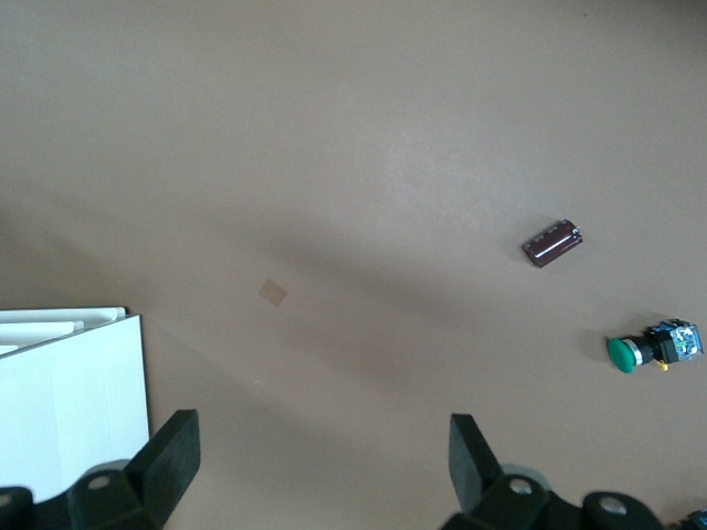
12 millimetres wide hole, the maroon cylinder pass or not
(yes/no)
Answer: no
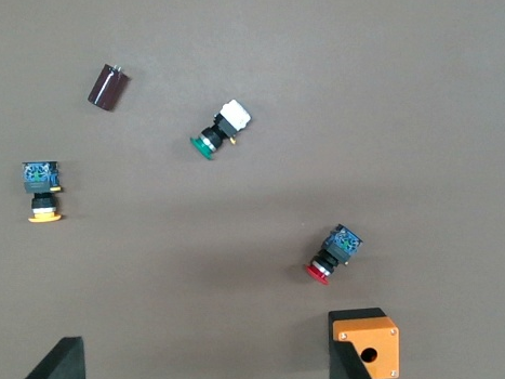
80 millimetres wide hole, the small dark maroon cylinder pass or not
(yes/no)
Answer: yes
